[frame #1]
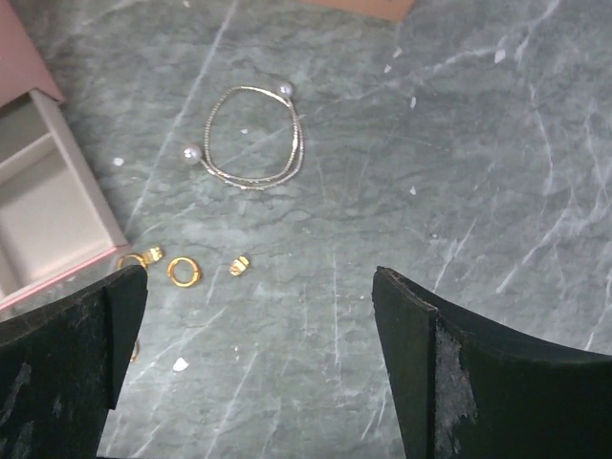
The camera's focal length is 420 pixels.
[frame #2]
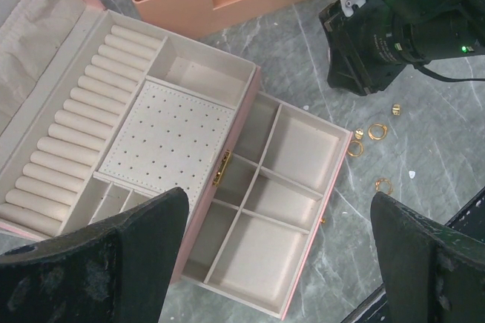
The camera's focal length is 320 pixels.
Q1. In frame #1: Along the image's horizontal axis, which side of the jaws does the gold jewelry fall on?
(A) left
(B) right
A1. (A) left

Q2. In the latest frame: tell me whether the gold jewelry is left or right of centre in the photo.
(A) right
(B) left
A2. (A) right

